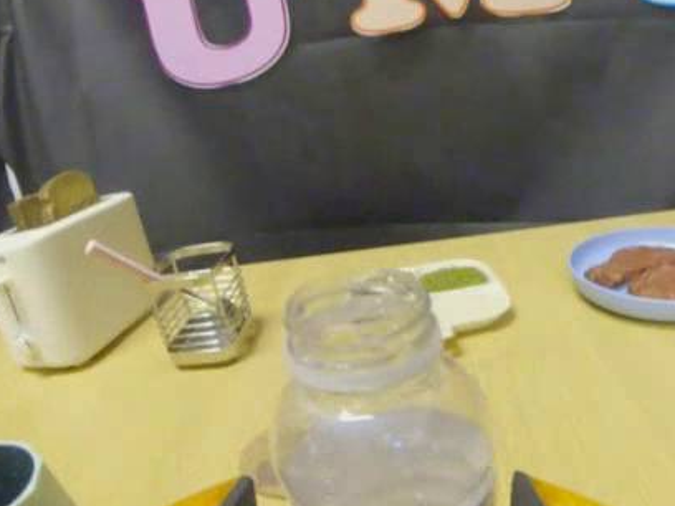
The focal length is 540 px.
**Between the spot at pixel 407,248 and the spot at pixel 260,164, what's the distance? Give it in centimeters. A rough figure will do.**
38

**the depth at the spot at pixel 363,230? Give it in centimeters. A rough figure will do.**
95

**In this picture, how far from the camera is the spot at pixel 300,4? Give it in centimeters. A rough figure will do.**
83

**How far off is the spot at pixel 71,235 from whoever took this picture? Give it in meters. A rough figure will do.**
0.55

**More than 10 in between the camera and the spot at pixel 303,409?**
No.

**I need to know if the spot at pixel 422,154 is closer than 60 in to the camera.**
Yes.

